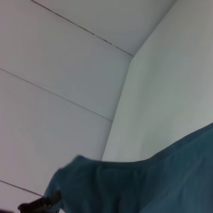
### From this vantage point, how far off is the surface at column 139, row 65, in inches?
45.7

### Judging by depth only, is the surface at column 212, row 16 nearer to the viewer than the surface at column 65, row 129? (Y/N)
Y.

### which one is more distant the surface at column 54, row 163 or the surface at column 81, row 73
surface at column 81, row 73

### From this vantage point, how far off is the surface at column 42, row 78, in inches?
44.7

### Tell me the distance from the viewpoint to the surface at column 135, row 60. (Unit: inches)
50.5

